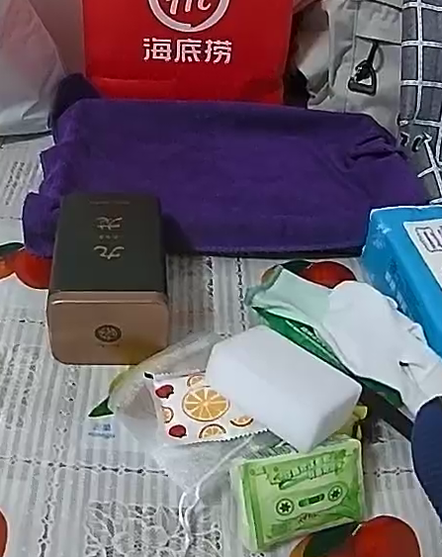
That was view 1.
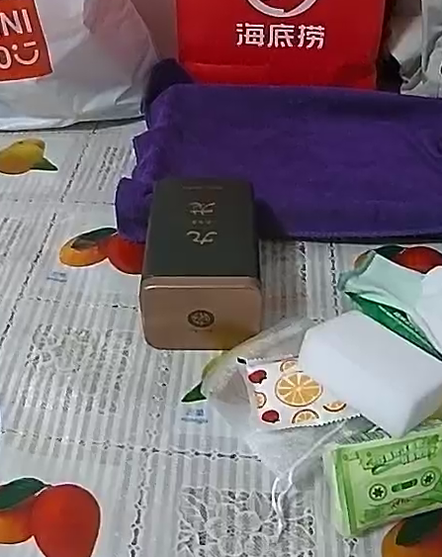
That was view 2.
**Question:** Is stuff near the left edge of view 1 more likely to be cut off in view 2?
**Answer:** no

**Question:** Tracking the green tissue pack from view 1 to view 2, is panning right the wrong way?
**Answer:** no

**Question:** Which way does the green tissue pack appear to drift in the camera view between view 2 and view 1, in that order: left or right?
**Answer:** left

